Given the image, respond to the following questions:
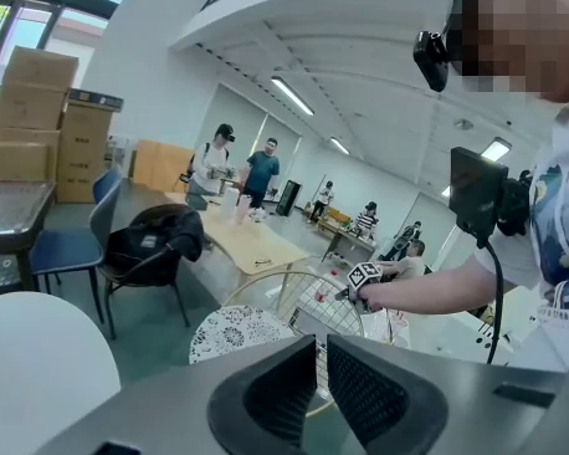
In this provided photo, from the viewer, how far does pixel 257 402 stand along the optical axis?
0.182 ft

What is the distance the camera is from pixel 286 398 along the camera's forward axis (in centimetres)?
6.8

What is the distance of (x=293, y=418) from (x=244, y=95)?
510.1 cm

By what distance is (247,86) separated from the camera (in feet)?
12.78

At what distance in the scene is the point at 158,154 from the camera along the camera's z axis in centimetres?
333.7

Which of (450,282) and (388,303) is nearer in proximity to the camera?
(450,282)

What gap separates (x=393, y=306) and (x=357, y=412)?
0.50 meters

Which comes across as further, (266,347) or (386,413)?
(266,347)

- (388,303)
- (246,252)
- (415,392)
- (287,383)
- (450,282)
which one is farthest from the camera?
(246,252)

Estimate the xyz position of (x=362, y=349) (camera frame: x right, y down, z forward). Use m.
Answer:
(0.036, 0.060, 0.074)

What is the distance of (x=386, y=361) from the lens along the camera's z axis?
2.40 inches

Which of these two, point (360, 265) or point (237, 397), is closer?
point (237, 397)

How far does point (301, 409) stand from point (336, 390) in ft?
0.07

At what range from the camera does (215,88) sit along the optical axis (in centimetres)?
357.6

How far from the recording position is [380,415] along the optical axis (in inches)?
1.87

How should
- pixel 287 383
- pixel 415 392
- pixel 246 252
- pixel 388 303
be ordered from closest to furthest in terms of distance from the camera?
pixel 415 392 → pixel 287 383 → pixel 388 303 → pixel 246 252

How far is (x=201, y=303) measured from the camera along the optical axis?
4.977 ft

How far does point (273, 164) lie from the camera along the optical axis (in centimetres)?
372.4

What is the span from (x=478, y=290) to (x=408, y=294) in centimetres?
18.6

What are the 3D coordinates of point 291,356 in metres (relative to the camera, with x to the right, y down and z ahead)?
(0.001, 0.061, 0.077)

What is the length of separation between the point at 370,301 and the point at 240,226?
1.51 meters

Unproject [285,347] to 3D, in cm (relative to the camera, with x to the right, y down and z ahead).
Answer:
(-0.2, 6.1, 8.6)

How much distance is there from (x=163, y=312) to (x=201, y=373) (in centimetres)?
157.7
